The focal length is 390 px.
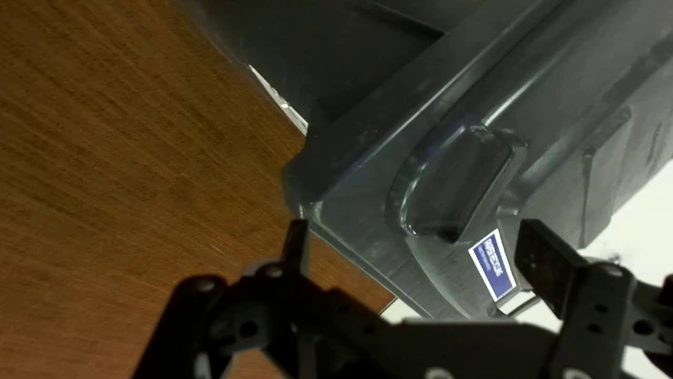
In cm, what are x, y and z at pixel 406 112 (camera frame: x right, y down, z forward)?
(4.8, -5.5, 27.3)

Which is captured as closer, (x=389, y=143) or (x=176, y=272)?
(x=389, y=143)

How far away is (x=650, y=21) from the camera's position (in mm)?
316

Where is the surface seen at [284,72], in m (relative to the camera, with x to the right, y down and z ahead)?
(-0.063, -0.136, 0.448)

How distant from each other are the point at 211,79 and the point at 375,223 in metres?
0.749

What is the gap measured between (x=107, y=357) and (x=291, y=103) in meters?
1.168

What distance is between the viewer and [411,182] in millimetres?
288

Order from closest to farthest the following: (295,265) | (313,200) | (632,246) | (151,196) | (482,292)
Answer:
1. (295,265)
2. (313,200)
3. (482,292)
4. (151,196)
5. (632,246)

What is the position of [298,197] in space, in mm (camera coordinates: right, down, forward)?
(-29, 5, 279)

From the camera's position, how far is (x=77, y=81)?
772 millimetres

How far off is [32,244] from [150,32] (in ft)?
1.818

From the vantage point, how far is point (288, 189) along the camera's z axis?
0.290 m

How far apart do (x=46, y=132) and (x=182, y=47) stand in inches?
12.81

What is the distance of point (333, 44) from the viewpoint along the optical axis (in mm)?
425

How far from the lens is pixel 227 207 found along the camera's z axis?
3.778 ft

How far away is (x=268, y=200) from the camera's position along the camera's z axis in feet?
4.054

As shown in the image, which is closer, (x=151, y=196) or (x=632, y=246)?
(x=151, y=196)

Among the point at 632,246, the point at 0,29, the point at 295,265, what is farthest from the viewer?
the point at 632,246

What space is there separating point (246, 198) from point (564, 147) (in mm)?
976

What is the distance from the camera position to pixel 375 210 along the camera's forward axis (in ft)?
0.993

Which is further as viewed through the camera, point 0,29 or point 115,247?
point 115,247

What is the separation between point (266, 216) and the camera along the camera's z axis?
1265 mm

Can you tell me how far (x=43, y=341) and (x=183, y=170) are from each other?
604 millimetres
